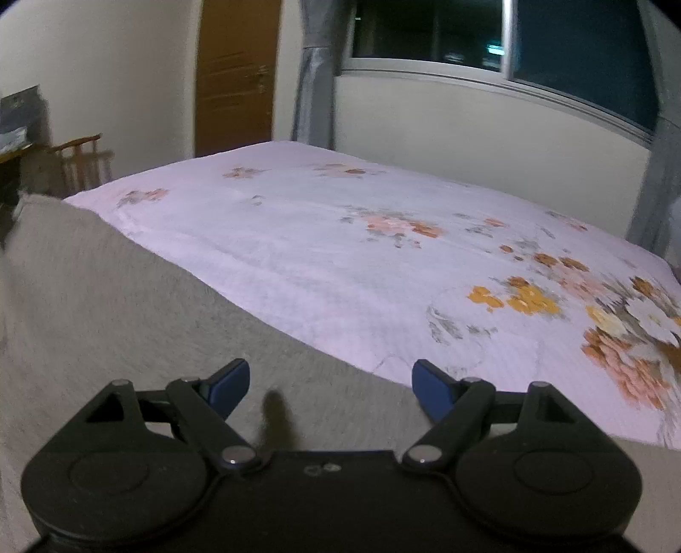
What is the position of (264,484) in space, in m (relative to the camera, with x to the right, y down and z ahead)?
(-0.013, 0.035, 0.047)

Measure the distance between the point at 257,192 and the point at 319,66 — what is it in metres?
1.12

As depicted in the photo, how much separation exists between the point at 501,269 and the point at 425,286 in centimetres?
12.7

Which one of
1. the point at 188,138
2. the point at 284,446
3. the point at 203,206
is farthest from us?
the point at 188,138

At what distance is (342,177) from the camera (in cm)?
72.1

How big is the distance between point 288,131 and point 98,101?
1.33 metres

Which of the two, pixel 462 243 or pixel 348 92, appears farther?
pixel 348 92

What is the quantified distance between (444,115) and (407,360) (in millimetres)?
1348

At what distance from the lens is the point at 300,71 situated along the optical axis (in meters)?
1.27

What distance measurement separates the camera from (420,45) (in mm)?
1137

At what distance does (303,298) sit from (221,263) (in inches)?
4.32

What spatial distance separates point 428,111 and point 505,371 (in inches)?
53.67

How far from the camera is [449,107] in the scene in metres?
1.16

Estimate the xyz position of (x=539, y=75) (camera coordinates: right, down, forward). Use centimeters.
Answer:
(88.9, -94.0, 92.4)

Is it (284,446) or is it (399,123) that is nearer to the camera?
(284,446)

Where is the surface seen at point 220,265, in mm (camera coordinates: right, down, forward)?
(-122, -26, 315)

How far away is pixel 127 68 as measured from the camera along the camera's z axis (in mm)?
1350

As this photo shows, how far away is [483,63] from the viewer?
3.397 feet

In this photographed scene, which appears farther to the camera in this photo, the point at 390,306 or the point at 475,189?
the point at 475,189

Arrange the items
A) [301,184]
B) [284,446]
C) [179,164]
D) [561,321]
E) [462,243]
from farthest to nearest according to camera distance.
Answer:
[179,164] → [301,184] → [462,243] → [561,321] → [284,446]

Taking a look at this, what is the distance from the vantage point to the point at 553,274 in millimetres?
357

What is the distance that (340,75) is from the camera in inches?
53.57

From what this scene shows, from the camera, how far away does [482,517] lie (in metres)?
0.04
